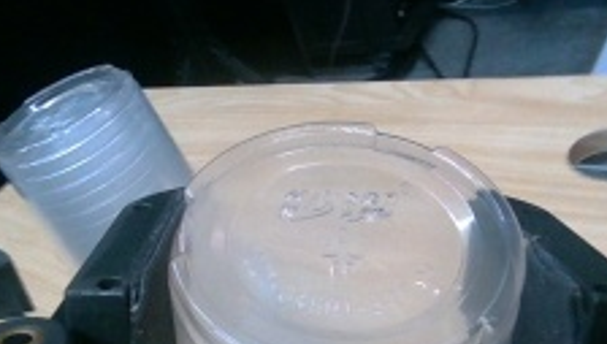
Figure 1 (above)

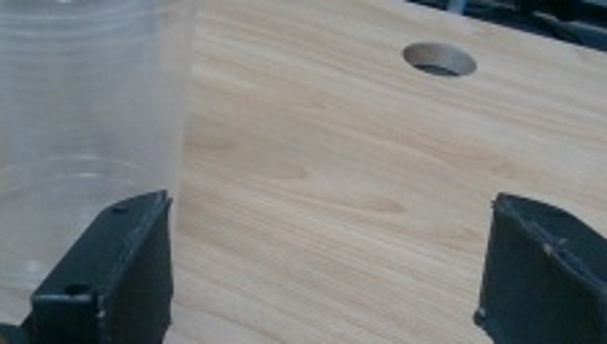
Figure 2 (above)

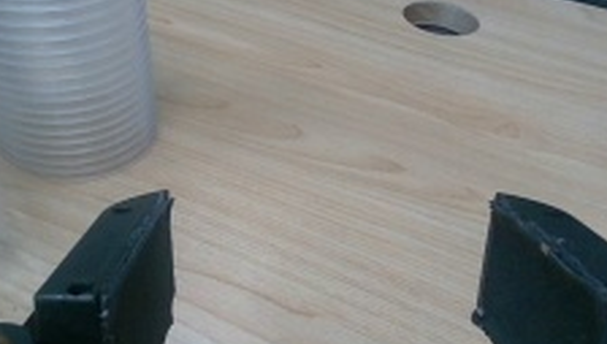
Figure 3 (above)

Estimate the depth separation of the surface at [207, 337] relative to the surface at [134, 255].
Approx. 113 mm.

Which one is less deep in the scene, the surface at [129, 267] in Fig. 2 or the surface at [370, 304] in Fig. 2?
The surface at [129, 267] in Fig. 2.

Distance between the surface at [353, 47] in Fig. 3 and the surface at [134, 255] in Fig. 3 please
Approx. 295 mm.

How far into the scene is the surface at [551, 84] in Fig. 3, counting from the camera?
Approx. 344 mm.

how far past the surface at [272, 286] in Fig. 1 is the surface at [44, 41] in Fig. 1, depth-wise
Approx. 1135 mm.

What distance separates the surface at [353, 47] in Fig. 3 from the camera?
Approx. 356 mm.

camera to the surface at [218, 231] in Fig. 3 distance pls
Approx. 229 mm.

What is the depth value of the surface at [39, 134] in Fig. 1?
Approx. 174 mm.

